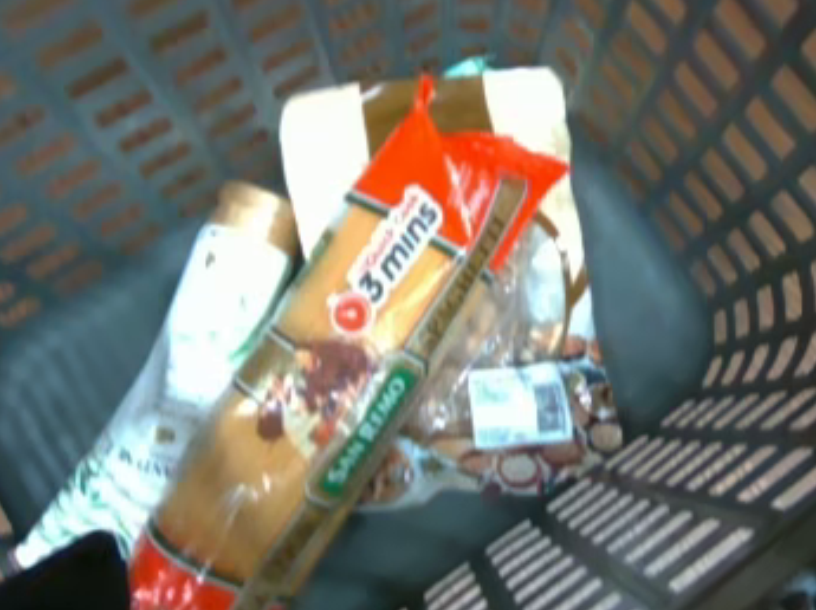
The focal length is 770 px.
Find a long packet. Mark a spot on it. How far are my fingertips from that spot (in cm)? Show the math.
Where the fingertips would meet: at (476, 576), depth ≈ 9.5 cm
Long packet: at (287, 455), depth ≈ 34.3 cm
Ahead = object depth − fingertip depth = 34.3 − 9.5 = 24.8 cm
Right of the fingertips ≈ -8.7 cm
Down from the fingertips ≈ 3.4 cm
Total distance = √(ahead² + right² + down²) = √(24.8² + (-8.7)² + 3.4²) = 26.5 cm
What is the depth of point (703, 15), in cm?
30.1
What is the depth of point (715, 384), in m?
0.38
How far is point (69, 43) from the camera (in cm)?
27.0
